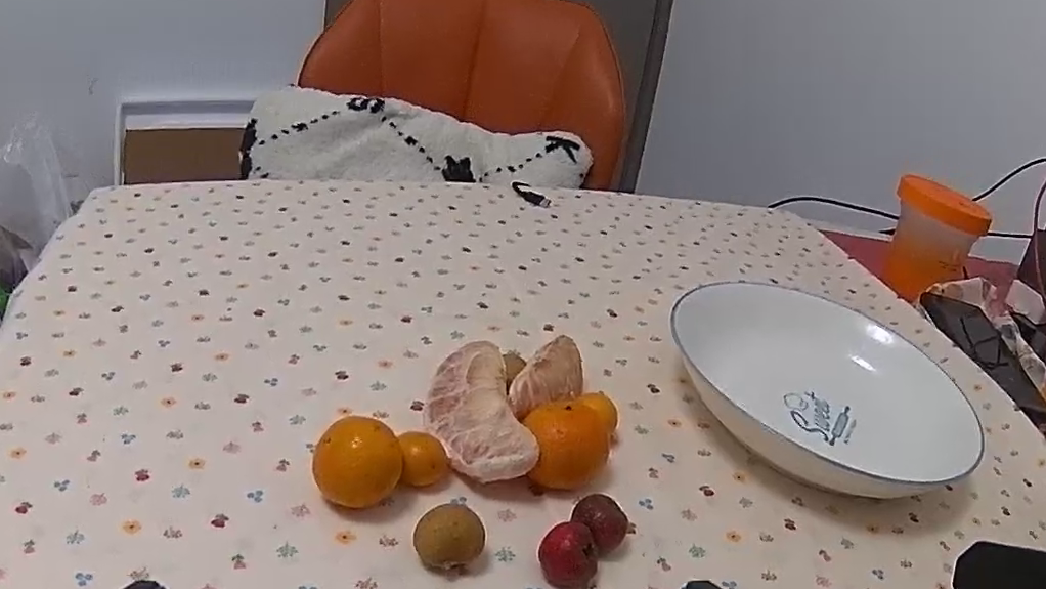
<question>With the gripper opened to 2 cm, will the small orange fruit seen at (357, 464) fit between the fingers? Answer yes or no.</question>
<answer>No.</answer>
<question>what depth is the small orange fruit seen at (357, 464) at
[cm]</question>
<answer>30.0 cm.</answer>
